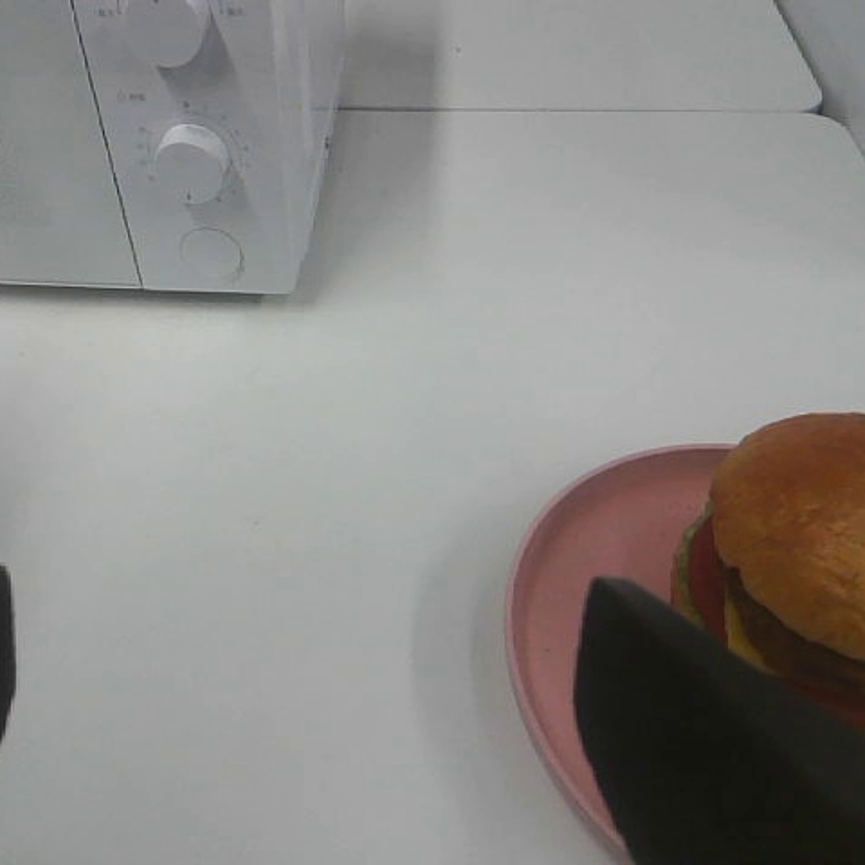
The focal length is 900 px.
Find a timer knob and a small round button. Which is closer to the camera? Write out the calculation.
Timer knob: at (166, 31), depth: about 40.3 cm
Small round button: at (209, 251), depth: about 51.2 cm
Compare the depths: 40.3 < 51.2
Answer: timer knob
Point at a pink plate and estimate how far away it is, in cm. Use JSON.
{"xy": [619, 523], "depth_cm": 39.6}
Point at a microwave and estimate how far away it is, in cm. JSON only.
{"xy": [18, 143], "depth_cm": 47.2}
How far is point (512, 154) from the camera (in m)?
0.622
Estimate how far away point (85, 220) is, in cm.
50.5
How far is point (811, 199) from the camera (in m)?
0.553
